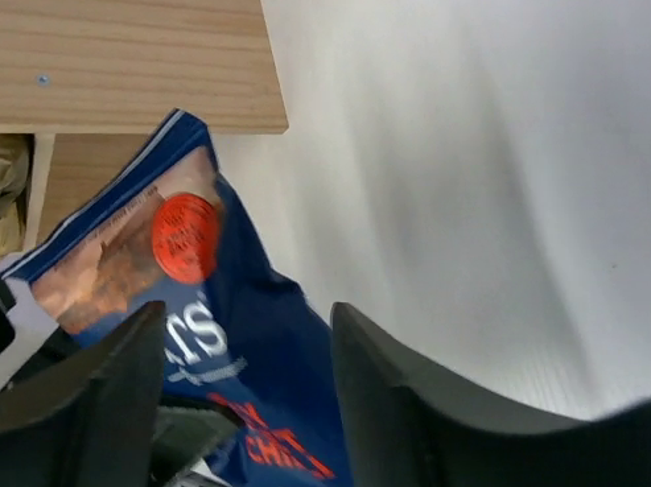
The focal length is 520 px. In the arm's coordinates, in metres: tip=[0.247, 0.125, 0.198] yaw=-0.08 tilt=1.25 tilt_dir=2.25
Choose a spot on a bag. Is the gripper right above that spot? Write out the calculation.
Bag: at (167, 235)
Going straight down, the gripper lands at: (623, 263)
Offset right in the image ≈ -0.050 m
Offset up in the image ≈ 0.018 m
Image right, in the arm's axes = (cos(yaw), sin(yaw)) = (cos(-0.08), sin(-0.08)) = (0.997, -0.080)
Image up, in the arm's axes = (-sin(yaw), cos(yaw)) = (0.080, 0.997)
Move = offset right × image right + offset up × image up = -0.050 × (0.997, -0.080) + 0.018 × (0.080, 0.997) = (-0.048, 0.022) m
Goal = tip + move = (0.247, 0.125) + (-0.048, 0.022) = (0.199, 0.147) m
Distance to move = √((-0.048)² + 0.022²) = 0.053 m
Lined up (within 0.02 m)? 0.053 ≥ 0.02, so no
